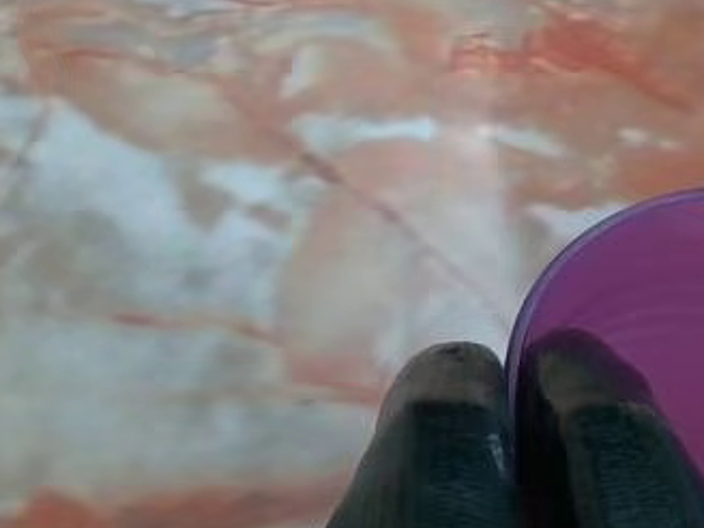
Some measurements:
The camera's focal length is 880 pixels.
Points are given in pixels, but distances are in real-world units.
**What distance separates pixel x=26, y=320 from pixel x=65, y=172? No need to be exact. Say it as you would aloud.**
Forty-two millimetres

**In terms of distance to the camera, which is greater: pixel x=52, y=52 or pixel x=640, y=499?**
Pixel x=52, y=52

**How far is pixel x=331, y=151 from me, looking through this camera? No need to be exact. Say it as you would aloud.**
Two hundred twenty-seven millimetres

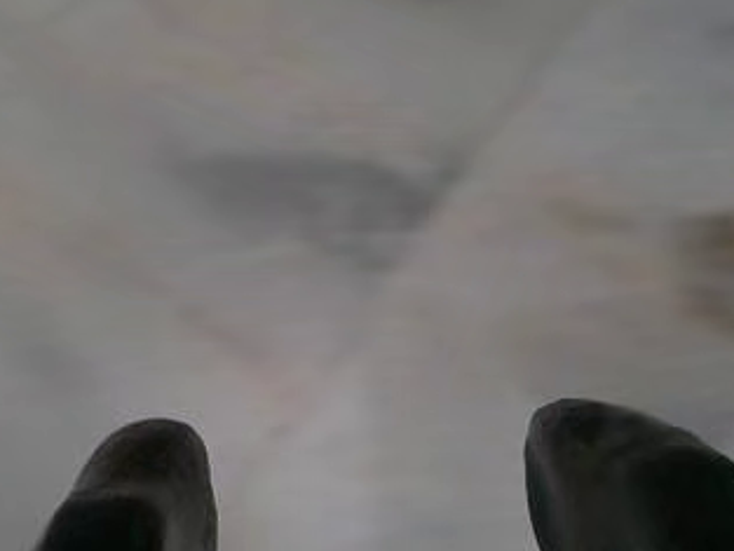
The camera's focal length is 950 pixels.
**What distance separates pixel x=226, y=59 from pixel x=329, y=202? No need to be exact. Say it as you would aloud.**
One hundred forty-three millimetres

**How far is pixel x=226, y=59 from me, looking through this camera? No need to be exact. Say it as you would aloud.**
Seven hundred fifty-one millimetres

